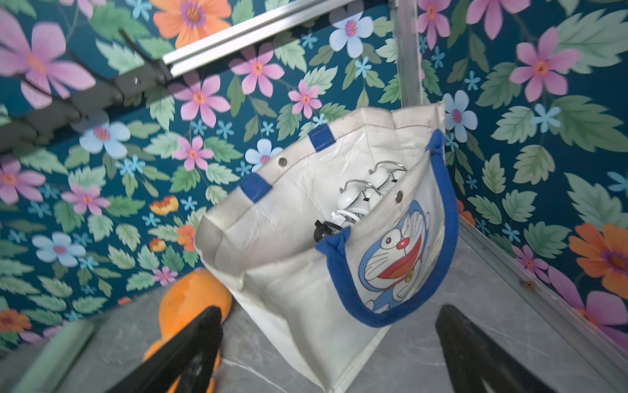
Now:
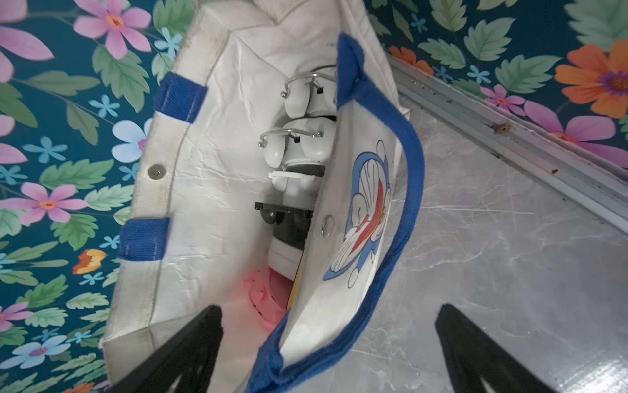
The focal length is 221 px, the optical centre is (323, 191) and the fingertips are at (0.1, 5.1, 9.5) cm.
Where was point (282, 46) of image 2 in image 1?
[387, 144]
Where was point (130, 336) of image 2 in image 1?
[214, 226]
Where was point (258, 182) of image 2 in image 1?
[322, 214]
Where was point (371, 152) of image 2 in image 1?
[422, 209]
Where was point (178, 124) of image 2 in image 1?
[310, 148]
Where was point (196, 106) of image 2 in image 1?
[324, 145]
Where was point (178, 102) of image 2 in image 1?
[319, 138]
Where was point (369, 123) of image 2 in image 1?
[427, 191]
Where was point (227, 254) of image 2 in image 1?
[282, 236]
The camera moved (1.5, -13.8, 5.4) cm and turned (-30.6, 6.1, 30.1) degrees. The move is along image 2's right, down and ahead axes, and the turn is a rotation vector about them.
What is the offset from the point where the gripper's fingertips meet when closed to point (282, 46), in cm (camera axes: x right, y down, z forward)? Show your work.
Same point in image 1: (387, 144)
Lens distortion: small
Corrected for the turn = (387, 144) rotated by (30.6, -6.1, -30.1) degrees = (300, -36)
Parallax in y = -36 - 46 = -82 px
Pixels from centre = -36 - 191 = -227 px
Depth = (focal length · move down - pixels from centre · move ahead) / parallax = (221 · (-13.8) - (-227) · 5.4) / (-82) = (-3049.8 - (-1225.8)) / (-82) = -1824 / (-82) = 22.2 cm
Right of the camera ≈ -4.2 cm
Down from the camera ≈ -13.6 cm
Offset = (right, down, depth) - fingertips = (-4.2, -13.6, 22.2) - (0.1, 5.1, 9.5) = (-4.3, -18.7, 12.7) cm
Would the fingertips close on that exact spot? no
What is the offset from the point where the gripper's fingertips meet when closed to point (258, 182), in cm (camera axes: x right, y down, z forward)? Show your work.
Same point in image 1: (322, 214)
Lens distortion: small
Corrected for the turn = (322, 214) rotated by (30.6, -6.1, -30.1) degrees = (278, 99)
Parallax in y = 99 - 182 = -83 px
Pixels from centre = 99 - 191 = -92 px
Depth = (focal length · move down - pixels from centre · move ahead) / parallax = (221 · (-13.8) - (-92) · 5.4) / (-83) = (-3049.8 - (-496.8)) / (-83) = -2553 / (-83) = 30.8 cm
Right of the camera ≈ -9.0 cm
Down from the camera ≈ -1.1 cm
Offset = (right, down, depth) - fingertips = (-9.0, -1.1, 30.8) - (0.1, 5.1, 9.5) = (-9.1, -6.2, 21.3) cm
Would the fingertips close on that exact spot? no
